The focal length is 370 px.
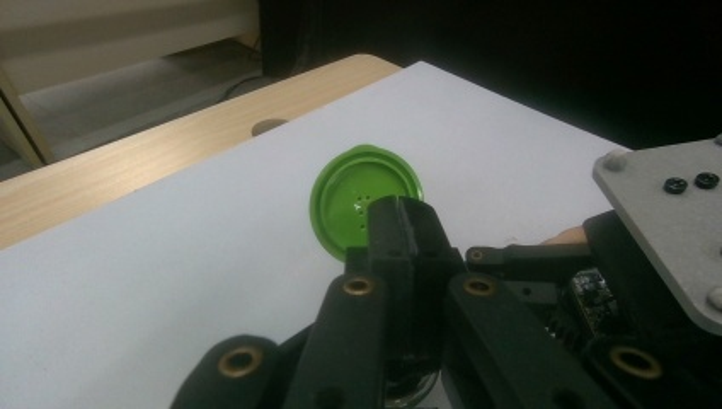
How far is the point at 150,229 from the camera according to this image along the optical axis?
0.857 feet

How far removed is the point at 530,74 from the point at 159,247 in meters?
0.57

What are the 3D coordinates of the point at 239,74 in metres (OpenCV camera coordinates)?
(-0.599, -0.642, 1.808)

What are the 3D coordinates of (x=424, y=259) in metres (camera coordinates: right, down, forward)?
(0.014, 0.012, 0.084)

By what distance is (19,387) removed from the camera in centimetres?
18.3

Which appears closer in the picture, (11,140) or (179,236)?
(179,236)

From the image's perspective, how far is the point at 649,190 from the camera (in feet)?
0.31

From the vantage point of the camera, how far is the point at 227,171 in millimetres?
315

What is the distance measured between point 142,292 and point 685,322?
0.25m

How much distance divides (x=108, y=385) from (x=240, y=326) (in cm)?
6.9

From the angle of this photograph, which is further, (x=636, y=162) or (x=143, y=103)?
(x=143, y=103)

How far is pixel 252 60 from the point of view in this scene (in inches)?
75.64

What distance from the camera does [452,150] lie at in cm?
37.4

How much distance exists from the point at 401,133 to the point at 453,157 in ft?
0.20

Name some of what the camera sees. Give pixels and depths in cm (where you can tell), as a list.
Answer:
- green lid [361,205]
- desk [171,282]: 23.3 cm

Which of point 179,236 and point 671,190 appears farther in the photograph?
point 179,236

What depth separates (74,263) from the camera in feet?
0.77

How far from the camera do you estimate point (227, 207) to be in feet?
0.93
